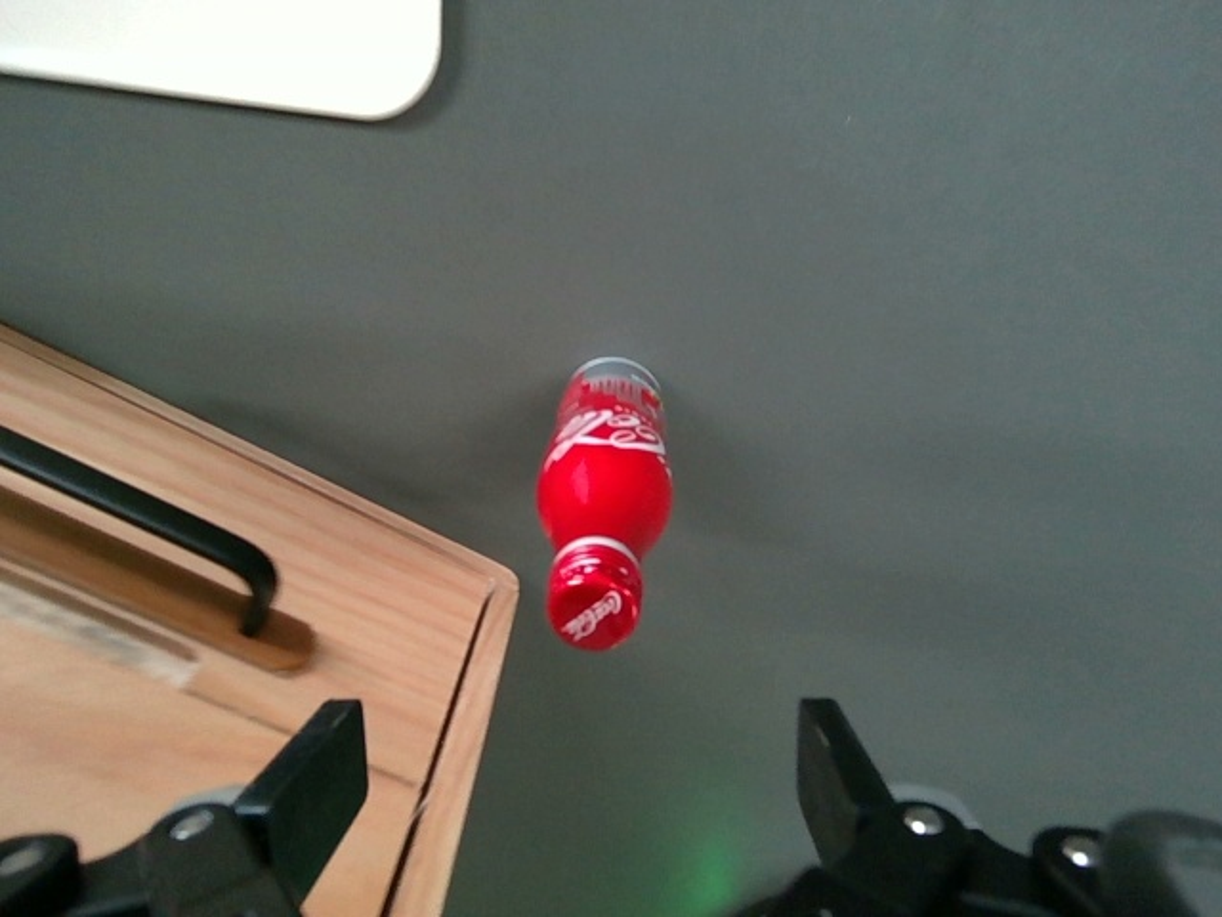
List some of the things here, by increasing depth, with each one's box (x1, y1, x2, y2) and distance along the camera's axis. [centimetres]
1. wooden box: [0, 327, 517, 917], 22.5 cm
2. red coca-cola bottle: [537, 357, 672, 650], 25.5 cm
3. white plastic object: [0, 0, 441, 120], 32.1 cm

